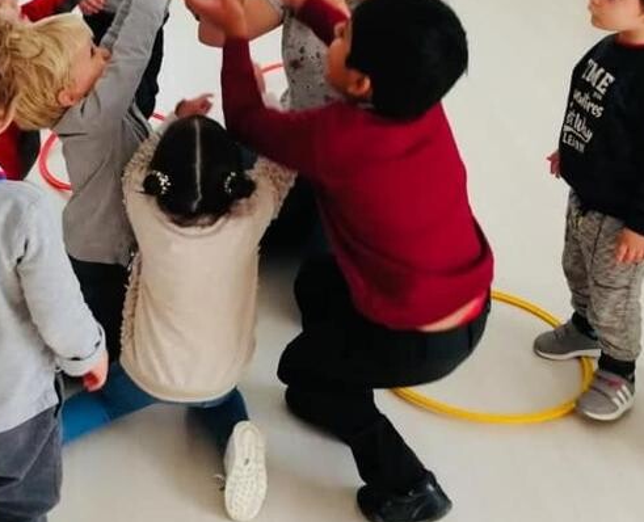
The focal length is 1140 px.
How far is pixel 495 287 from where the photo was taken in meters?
2.48

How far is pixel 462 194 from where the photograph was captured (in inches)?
66.5

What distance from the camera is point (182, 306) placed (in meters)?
1.73

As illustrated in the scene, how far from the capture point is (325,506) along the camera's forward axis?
1.87m

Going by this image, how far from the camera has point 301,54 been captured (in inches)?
82.9

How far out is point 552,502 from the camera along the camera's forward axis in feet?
6.28

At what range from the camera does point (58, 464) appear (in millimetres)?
1553

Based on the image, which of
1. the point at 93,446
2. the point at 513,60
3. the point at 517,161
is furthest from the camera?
the point at 513,60

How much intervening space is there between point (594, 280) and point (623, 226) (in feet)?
0.43

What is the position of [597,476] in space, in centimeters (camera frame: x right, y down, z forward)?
(48, 38, 198)

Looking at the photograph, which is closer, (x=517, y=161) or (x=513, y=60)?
(x=517, y=161)

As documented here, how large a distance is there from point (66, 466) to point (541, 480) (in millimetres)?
801

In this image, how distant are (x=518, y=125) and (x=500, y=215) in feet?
1.74

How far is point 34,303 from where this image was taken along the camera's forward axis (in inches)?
53.3

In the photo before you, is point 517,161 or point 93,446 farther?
point 517,161

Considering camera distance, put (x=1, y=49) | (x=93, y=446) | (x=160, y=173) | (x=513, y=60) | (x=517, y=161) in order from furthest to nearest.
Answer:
(x=513, y=60)
(x=517, y=161)
(x=93, y=446)
(x=160, y=173)
(x=1, y=49)

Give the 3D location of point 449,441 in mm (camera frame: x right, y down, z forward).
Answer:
(227, 321, 2032)

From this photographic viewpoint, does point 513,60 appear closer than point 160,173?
No

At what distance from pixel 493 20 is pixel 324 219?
2.39m

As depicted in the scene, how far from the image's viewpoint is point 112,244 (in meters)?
1.88

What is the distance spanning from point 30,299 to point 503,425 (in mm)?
1024

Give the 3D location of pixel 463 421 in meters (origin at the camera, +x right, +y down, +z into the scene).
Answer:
(0.26, 0.29, 2.08)

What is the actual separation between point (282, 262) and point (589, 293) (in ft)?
2.29
